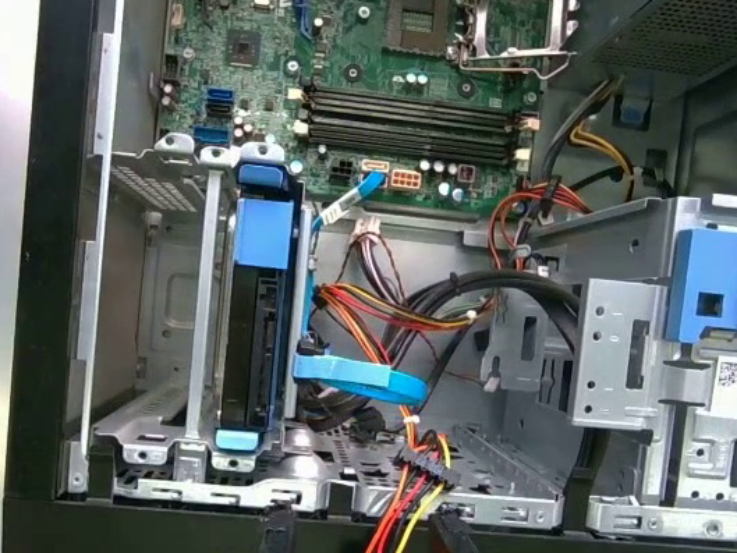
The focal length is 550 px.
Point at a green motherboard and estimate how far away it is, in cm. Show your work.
Position in the image: (342, 77)
Edge pixels: (162, 73), (536, 107)
Apparent span = sqrt((536 - 162)**2 + (107 - 73)**2) = 376 px
True span ~ 24.1 cm
Depth = focal length * true span / apparent span = 550 * 24.1 / 376 = 35.3 cm
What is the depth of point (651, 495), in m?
0.23
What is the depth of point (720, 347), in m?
0.23
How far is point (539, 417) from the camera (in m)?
0.33
